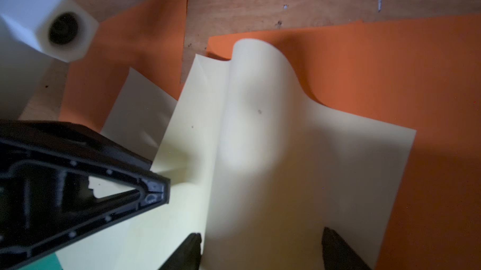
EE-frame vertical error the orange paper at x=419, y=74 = up: 75 mm
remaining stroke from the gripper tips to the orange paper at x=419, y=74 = 37 mm
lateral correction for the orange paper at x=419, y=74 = right
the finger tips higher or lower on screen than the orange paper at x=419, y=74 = lower
